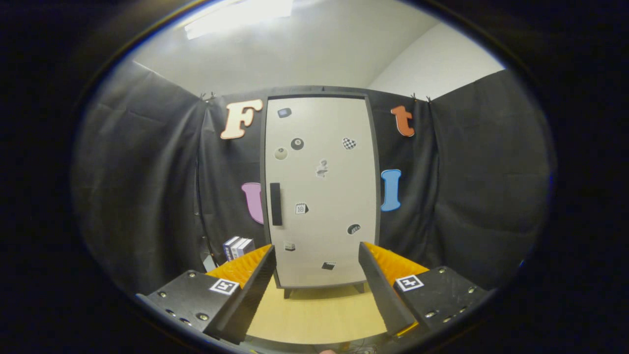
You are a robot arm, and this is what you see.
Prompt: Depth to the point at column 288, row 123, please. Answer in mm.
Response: about 392 millimetres

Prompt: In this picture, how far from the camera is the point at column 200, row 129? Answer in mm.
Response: about 758 millimetres

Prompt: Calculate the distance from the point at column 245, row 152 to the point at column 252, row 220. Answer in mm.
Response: about 413 millimetres

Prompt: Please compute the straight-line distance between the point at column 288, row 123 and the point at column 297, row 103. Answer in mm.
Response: about 74 millimetres

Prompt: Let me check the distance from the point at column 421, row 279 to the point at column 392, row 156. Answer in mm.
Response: about 859 millimetres

